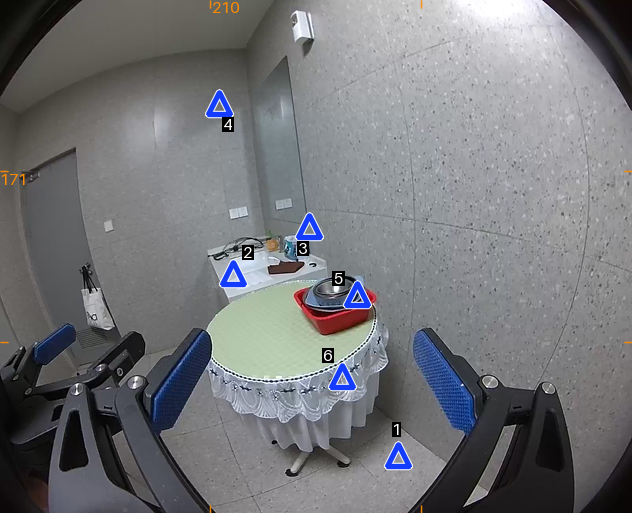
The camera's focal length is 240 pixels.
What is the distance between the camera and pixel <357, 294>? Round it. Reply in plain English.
That's 29 inches.
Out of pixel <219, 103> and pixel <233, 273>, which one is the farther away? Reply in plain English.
Probably pixel <219, 103>.
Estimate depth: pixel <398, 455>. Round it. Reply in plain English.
The depth is 37 inches.
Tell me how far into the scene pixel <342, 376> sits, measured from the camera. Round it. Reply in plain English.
Pixel <342, 376> sits about 23 inches away.
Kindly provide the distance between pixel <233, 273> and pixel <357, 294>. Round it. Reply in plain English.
Somewhere around 41 inches.
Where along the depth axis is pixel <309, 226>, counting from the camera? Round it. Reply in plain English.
Looks like 59 inches.
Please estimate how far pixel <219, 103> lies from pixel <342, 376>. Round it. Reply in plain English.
Estimated: 93 inches.
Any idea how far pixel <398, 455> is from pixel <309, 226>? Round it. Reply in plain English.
The distance is about 58 inches.
